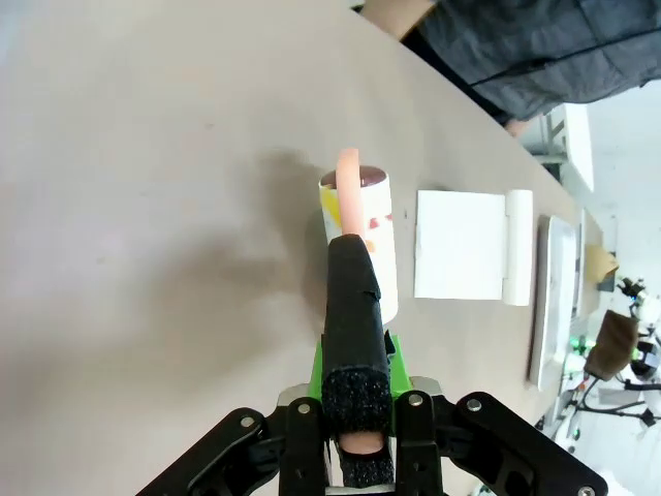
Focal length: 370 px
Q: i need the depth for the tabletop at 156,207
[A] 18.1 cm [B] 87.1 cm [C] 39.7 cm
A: A
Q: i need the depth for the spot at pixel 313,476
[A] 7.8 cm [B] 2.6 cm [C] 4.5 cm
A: A
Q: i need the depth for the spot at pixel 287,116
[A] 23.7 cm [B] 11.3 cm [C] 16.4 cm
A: A
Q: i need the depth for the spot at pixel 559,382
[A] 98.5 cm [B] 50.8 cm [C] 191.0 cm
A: A
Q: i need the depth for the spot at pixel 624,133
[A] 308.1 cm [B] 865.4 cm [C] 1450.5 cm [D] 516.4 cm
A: A
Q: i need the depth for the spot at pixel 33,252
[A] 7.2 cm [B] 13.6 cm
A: B
